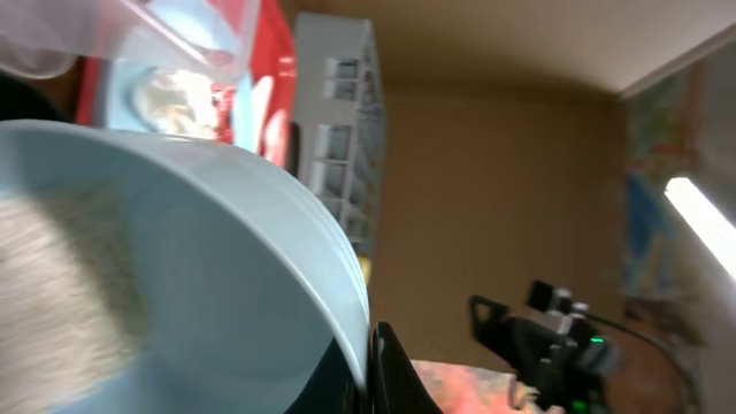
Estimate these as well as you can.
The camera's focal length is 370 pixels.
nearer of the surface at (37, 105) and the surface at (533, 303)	The surface at (37, 105)
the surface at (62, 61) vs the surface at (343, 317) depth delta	11 cm
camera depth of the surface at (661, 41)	71 cm
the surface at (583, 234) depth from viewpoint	103 cm
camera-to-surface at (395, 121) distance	110 cm
